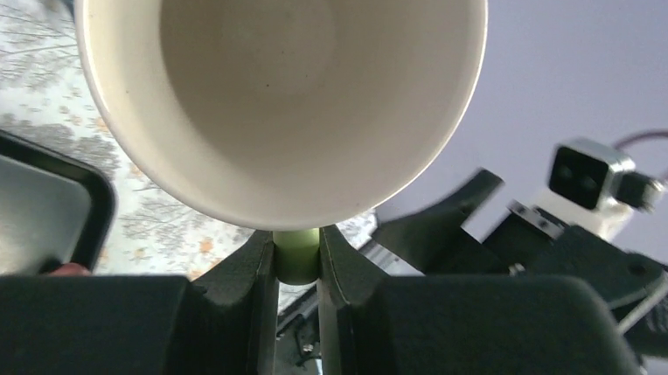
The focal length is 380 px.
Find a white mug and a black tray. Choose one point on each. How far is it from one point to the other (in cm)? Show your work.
White mug: at (281, 68), depth ≈ 12.5 cm
Black tray: at (24, 200), depth ≈ 32.9 cm
Gap in the image plane ≈ 24.8 cm
Depth gap = 32.9 - 12.5 = 20.4 cm
Total distance = √(gap in the image plane² + depth gap²) = √(24.8² + 20.4²) = 32.1 cm
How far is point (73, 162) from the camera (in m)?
0.342
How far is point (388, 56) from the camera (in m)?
0.106
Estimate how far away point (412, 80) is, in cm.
9.8
